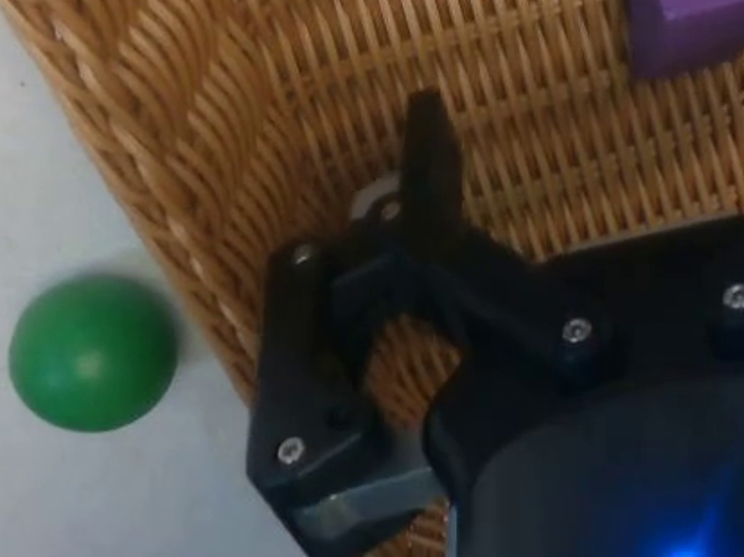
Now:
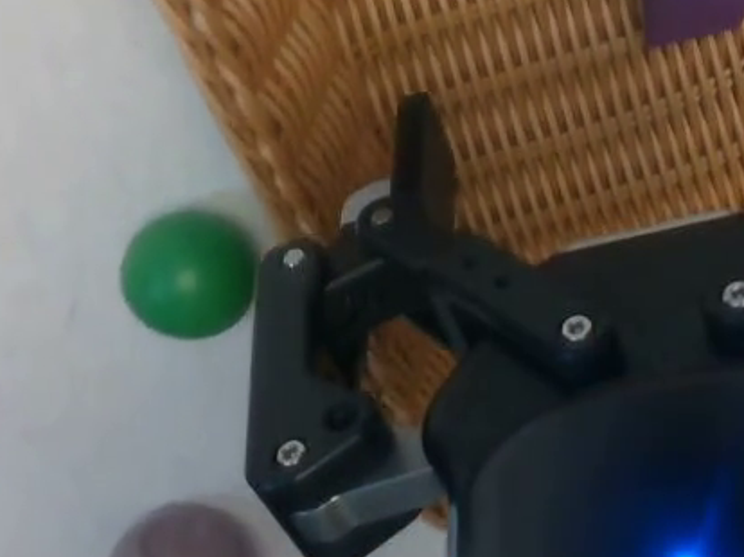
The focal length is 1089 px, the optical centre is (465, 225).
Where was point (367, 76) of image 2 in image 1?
[303, 120]
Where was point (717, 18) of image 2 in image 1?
[715, 48]
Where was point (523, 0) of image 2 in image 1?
[489, 29]
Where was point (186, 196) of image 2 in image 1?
[89, 258]
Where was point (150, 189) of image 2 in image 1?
[45, 251]
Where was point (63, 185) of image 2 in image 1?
out of view
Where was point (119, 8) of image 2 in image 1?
out of view
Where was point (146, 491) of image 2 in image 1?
out of view
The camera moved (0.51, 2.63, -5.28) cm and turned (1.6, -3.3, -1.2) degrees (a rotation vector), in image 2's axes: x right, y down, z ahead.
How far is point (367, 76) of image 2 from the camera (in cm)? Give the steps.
Match in image 1: (303, 120)
Lens distortion: small
With the camera's turn undone = (303, 120) rotated by (-1.6, 3.3, 1.2) degrees = (369, 149)
Shift in y = 149 - 76 = 73 px
Pixels from centre = 149 - 225 = -76 px
Depth = (focal length * move down - pixels from centre * move ahead) / shift = (1089 * 2.63 - (-76) * (-5.28)) / 73 = (2864.07 - 401.28) / 73 = 2462.79 / 73 = 33.7 cm
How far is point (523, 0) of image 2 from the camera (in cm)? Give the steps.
Match in image 1: (489, 29)
Lens distortion: small
With the camera's turn undone = (489, 29) rotated by (-1.6, 3.3, 1.2) degrees = (555, 61)
Shift in y = 61 - 0 = 61 px
Pixels from centre = 61 - 225 = -164 px
Depth = (focal length * move down - pixels from centre * move ahead) / shift = (1089 * 2.63 - (-164) * (-5.28)) / 61 = (2864.07 - 865.92) / 61 = 1998.15 / 61 = 32.8 cm
